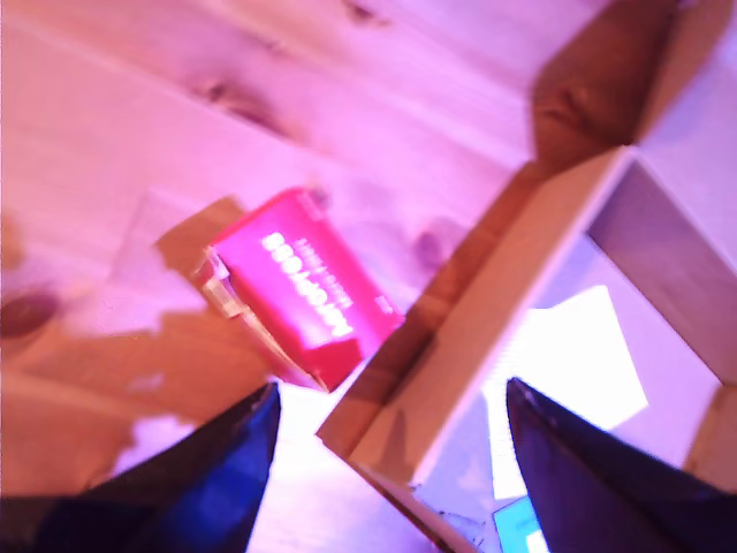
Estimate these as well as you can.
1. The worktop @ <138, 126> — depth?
21.3 cm
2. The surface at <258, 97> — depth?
23.2 cm
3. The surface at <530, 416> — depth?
10.8 cm
